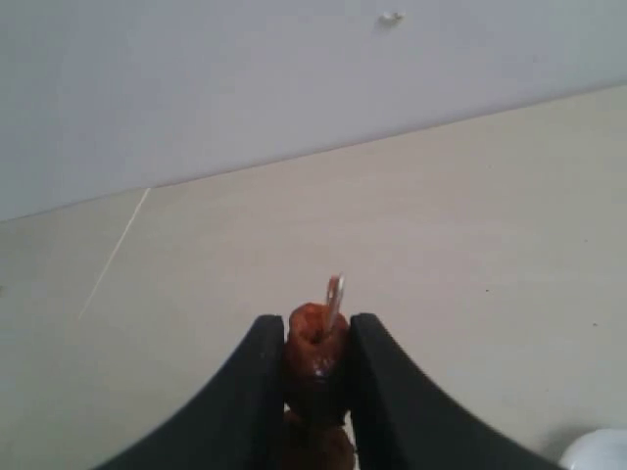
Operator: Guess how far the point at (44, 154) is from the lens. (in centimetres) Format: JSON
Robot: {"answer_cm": 80.5}
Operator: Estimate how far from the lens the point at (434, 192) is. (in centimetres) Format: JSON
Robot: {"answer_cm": 43.2}
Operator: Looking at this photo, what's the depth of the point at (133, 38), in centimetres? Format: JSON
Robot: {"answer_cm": 50.5}
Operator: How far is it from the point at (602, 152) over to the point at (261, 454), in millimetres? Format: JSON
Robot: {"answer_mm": 367}
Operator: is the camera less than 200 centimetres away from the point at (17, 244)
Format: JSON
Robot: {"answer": true}
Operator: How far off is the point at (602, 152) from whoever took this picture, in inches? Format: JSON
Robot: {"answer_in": 14.1}
